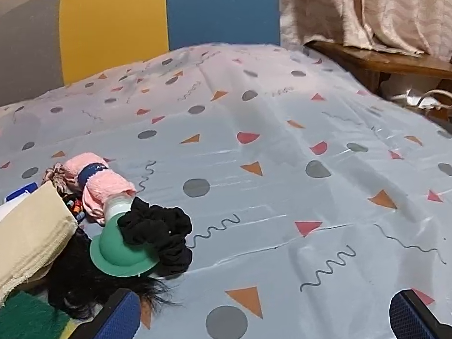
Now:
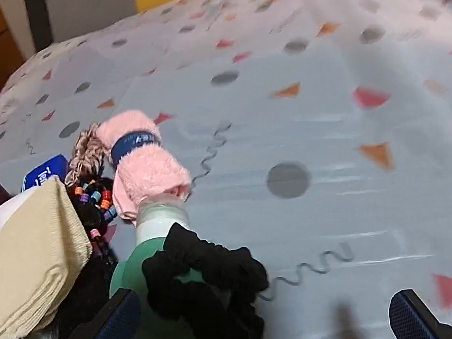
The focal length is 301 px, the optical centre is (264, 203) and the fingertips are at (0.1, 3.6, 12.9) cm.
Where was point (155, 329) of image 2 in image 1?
[125, 258]
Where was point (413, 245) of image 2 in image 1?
[278, 210]
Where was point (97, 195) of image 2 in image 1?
[71, 203]
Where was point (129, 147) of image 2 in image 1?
[93, 171]
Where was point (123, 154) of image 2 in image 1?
[90, 175]
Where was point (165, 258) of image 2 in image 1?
[131, 214]
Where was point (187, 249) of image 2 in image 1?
[144, 209]
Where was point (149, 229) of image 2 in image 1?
[116, 209]
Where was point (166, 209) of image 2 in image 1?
[125, 200]
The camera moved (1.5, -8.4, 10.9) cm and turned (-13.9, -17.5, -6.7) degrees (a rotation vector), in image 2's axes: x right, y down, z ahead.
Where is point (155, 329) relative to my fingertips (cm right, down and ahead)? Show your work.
Same point in image 1: (125, 258)
Lens distortion: noticeable, but triangulation still works here
Corrected for the turn = (125, 258) rotated by (13.9, 17.5, 6.7) degrees = (226, 173)
Parallax in y = 173 − 329 = -156 px
Pixels from centre = 173 − 203 = -30 px
Depth = (focal length × move down − pixels from centre × move ahead) / parallax = (301 × (-8.4) − (-30) × 10.9) / (-156) = (-2528.4 − (-327)) / (-156) = -2201.4 / (-156) = 14.1 cm
Right of the camera ≈ -5.8 cm
Down from the camera ≈ 6.6 cm
From the fingertips = (right, down, depth) − fingertips = (-5.8, 6.6, 14.1) − (0.1, 3.6, 12.9) = (-5.9, 3.0, 1.2) cm
Between the fingers? no
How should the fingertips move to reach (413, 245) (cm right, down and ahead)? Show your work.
Same point in image 1: (278, 210)
Lens distortion: noticeable, but triangulation still works here
Corrected for the turn = (278, 210) rotated by (13.9, 17.5, 6.7) degrees = (380, 141)
Parallax in y = 141 − 245 = -104 px
Pixels from centre = 141 − 203 = -62 px
Depth = (focal length × move down − pixels from centre × move ahead) / parallax = (301 × (-8.4) − (-62) × 10.9) / (-104) = (-2528.4 − (-675.8)) / (-104) = -1852.6 / (-104) = 17.8 cm
Right of the camera ≈ 9.7 cm
Down from the camera ≈ 2.8 cm
From the fingertips = (right, down, depth) − fingertips = (9.7, 2.8, 17.8) − (0.1, 3.6, 12.9) = (9.6, -0.8, 4.9) cm
Between the fingers? no
